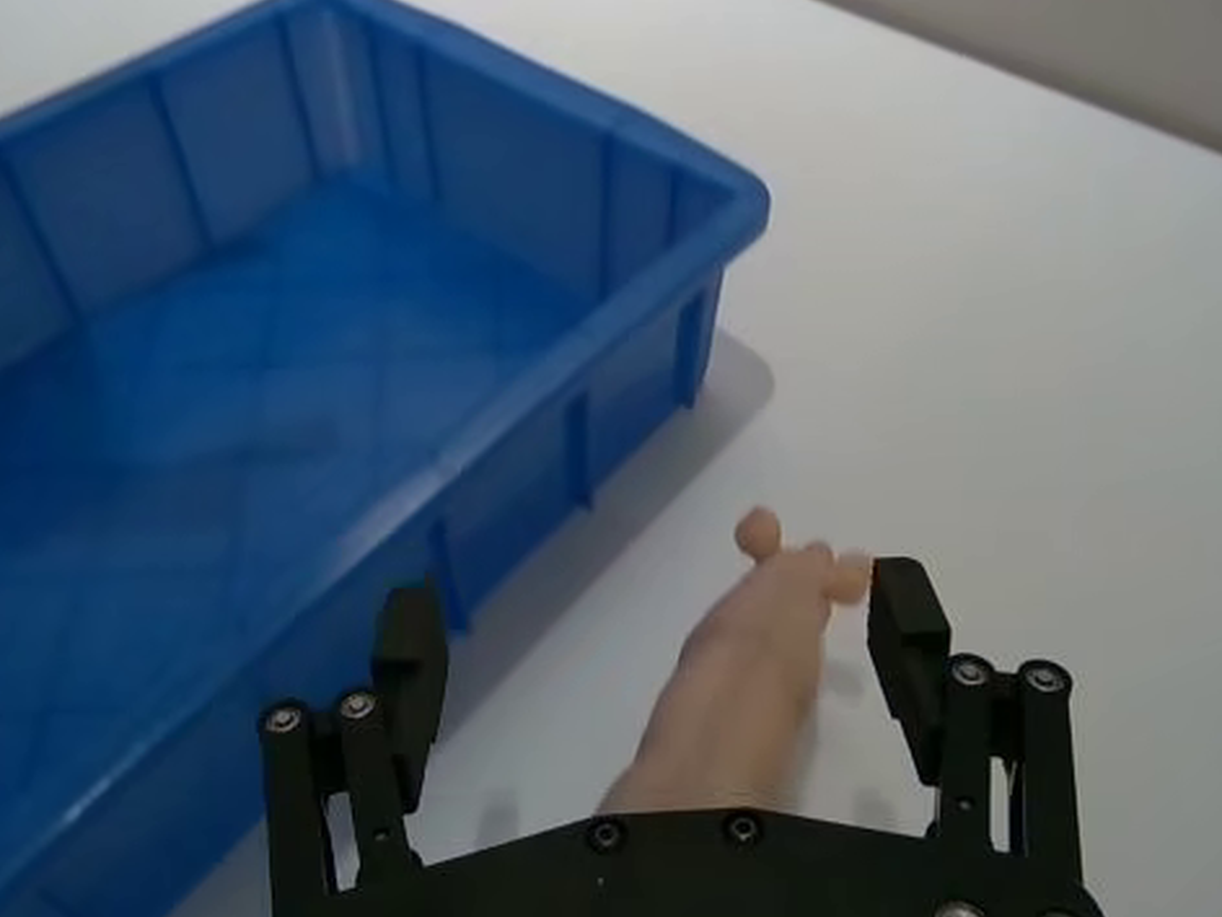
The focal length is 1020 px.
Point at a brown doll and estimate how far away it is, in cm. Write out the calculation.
Location: (721, 739)
Endpoints: (680, 657), (805, 718)
Span in the image = √((805 − 680)² + (718 − 657)²) = 139 px
Real span ≈ 2.7 cm
Distance from the camera = focal length × real span ÷ span in the image = 1020 × 2.7 ÷ 139 = 19.8 cm
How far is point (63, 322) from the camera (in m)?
0.301
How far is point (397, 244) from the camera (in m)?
0.343
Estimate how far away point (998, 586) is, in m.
0.267
